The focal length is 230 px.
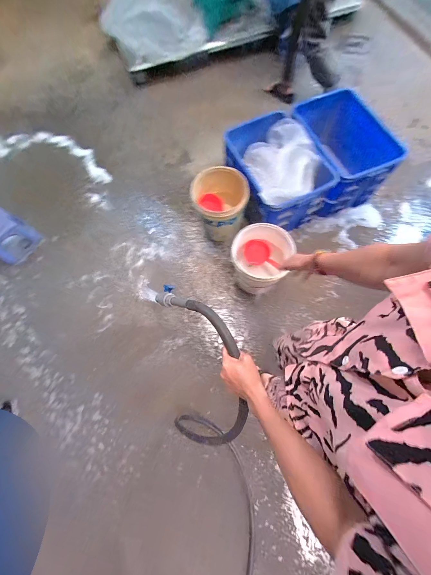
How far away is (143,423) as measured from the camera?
1.213 m

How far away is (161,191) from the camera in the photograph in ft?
5.192

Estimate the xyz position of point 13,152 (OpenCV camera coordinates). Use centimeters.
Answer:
(-149.1, -99.8, 169.6)

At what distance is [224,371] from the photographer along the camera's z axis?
1.494 feet

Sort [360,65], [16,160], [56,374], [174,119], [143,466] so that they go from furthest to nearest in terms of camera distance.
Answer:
1. [360,65]
2. [16,160]
3. [174,119]
4. [56,374]
5. [143,466]

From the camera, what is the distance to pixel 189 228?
1.548m

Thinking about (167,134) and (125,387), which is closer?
(125,387)

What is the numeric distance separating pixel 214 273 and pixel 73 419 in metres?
1.097

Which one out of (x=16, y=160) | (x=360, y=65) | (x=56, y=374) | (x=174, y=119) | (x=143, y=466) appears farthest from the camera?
(x=360, y=65)

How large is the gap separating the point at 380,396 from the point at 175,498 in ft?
4.289

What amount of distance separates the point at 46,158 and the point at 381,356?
235.2 centimetres

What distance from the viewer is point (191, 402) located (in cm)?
124.8

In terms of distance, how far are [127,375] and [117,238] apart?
0.866 metres

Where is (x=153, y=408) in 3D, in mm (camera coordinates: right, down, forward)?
(-332, 650, 1238)

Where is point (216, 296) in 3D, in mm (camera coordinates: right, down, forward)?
(7, 55, 1389)

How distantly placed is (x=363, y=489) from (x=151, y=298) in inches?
27.78

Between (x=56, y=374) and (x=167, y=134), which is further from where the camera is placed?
(x=167, y=134)

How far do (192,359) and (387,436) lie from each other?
1.171m

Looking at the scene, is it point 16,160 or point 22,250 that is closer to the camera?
point 22,250

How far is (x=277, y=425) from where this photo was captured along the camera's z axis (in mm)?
387

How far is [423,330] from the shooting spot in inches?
8.46

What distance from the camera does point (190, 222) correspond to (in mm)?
1555

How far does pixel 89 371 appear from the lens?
131.1 centimetres
